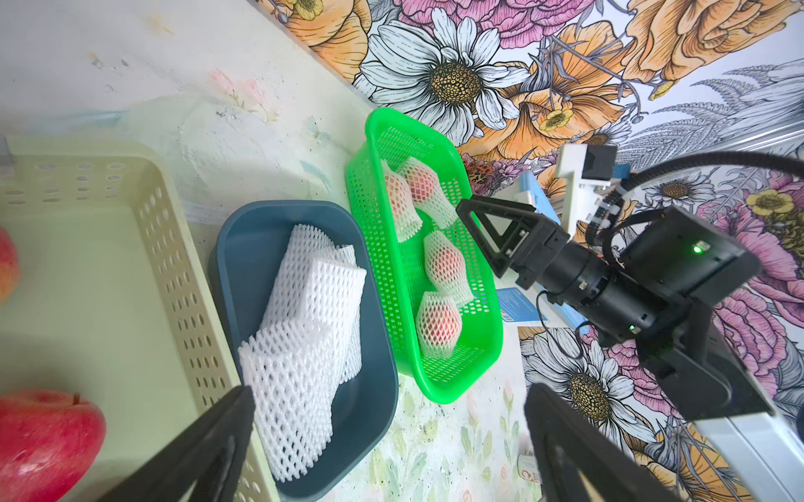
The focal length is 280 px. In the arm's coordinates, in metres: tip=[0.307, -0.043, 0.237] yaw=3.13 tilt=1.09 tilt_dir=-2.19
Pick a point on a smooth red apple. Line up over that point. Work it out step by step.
Smooth red apple: pixel (60, 438)
Spot straight below the gripper: (228, 376)
Error right in the picture ≈ -0.071 m
Error up in the picture ≈ -0.026 m
Picture right, in the arm's axes = (cos(yaw), sin(yaw)) = (cos(3.13), sin(3.13)) = (-1.000, 0.012)
Picture up, in the arm's axes = (-sin(yaw), cos(yaw)) = (-0.012, -1.000)
Move = error right × picture right + error up × picture up = -0.071 × (-1.000, 0.012) + (-0.026) × (-0.012, -1.000) = (0.071, 0.025) m
Target = tip + move = (0.307, -0.043) + (0.071, 0.025) = (0.378, -0.018) m
Distance to move = √(0.071² + 0.025²) = 0.075 m
Lined up before the move (within 0.02 m)? 0.075 ≥ 0.02, so no
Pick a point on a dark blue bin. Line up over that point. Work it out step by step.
Dark blue bin: pixel (255, 232)
Spot straight below the gripper: (228, 376)
Error right in the picture ≈ 0.030 m
Error up in the picture ≈ 0.128 m
Picture right, in the arm's axes = (cos(yaw), sin(yaw)) = (cos(3.13), sin(3.13)) = (-1.000, 0.012)
Picture up, in the arm's axes = (-sin(yaw), cos(yaw)) = (-0.012, -1.000)
Move = error right × picture right + error up × picture up = 0.030 × (-1.000, 0.012) + 0.128 × (-0.012, -1.000) = (-0.032, -0.128) m
Target = tip + move = (0.307, -0.043) + (-0.032, -0.128) = (0.275, -0.171) m
Distance to move = √((-0.032)² + (-0.128)²) = 0.132 m
Lined up before the move (within 0.02 m)? 0.132 ≥ 0.02, so no
